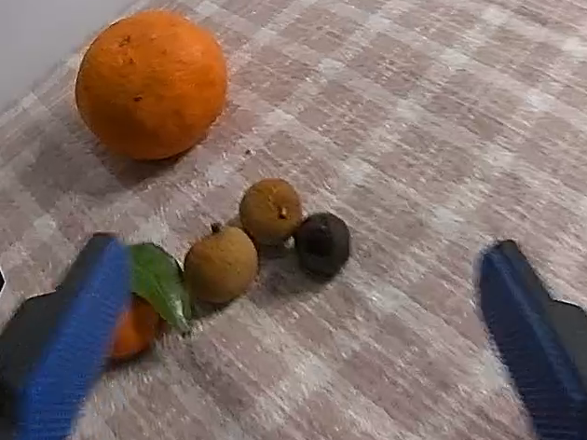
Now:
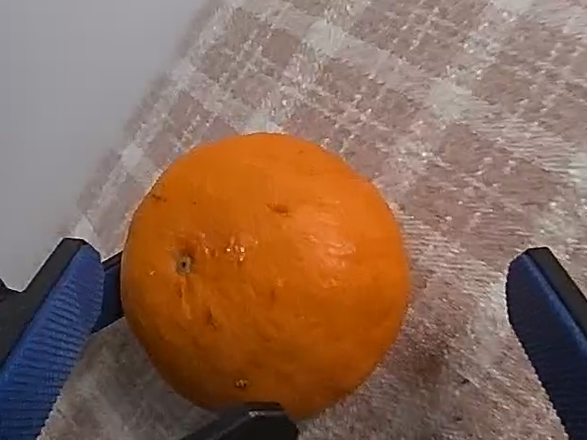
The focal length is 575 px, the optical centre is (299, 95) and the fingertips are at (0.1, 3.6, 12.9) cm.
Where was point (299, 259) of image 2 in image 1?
[179, 42]
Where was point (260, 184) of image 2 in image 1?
[167, 18]
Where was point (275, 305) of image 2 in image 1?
[163, 56]
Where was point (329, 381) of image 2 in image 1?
[178, 109]
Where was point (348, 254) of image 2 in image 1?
[200, 50]
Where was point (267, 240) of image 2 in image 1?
[166, 33]
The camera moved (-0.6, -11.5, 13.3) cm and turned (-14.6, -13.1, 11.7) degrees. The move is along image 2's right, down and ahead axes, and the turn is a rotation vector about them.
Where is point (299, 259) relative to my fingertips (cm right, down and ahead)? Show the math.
Same point in image 1: (179, 42)
Lens distortion: small
Corrected for the turn = (179, 42) rotated by (14.6, 13.1, -11.7) degrees = (285, -96)
Disparity in y = -96 - 259 = -355 px
Pixels from centre = -96 - 95 = -191 px
Depth = (focal length × move down - pixels from centre × move ahead) / disparity = (575 × (-11.5) - (-191) × 13.3) / (-355) = (-6612.5 - (-2540.3)) / (-355) = -4072.2 / (-355) = 11.5 cm
Right of the camera = (x - centre x) × depth / focal length = (299 - 299) × 11.5 / 575 = 0.0 cm
Down from the camera = (y - centre y) × depth / focal length = (259 - 95) × 11.5 / 575 = 3.3 cm
Offset = (right, down, depth) - fingertips = (0.0, 3.3, 11.5) - (0.1, 3.6, 12.9) = (-0.1, -0.3, -1.4) cm
Would the fingertips close on that exact spot? yes
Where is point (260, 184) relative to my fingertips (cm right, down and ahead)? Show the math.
Same point in image 1: (167, 18)
Lens distortion: small
Corrected for the turn = (167, 18) rotated by (14.6, 13.1, -11.7) degrees = (268, -118)
Disparity in y = -118 - 184 = -302 px
Pixels from centre = -118 - 95 = -213 px
Depth = (focal length × move down - pixels from centre × move ahead) / disparity = (575 × (-11.5) - (-213) × 13.3) / (-302) = (-6612.5 - (-2832.9)) / (-302) = -3779.6 / (-302) = 12.5 cm
Right of the camera = (x - centre x) × depth / focal length = (260 - 299) × 12.5 / 575 = -0.8 cm
Down from the camera = (y - centre y) × depth / focal length = (184 - 95) × 12.5 / 575 = 1.9 cm
Offset = (right, down, depth) - fingertips = (-0.8, 1.9, 12.5) - (0.1, 3.6, 12.9) = (-0.9, -1.7, -0.4) cm
Would the fingertips close on that exact spot? maybe
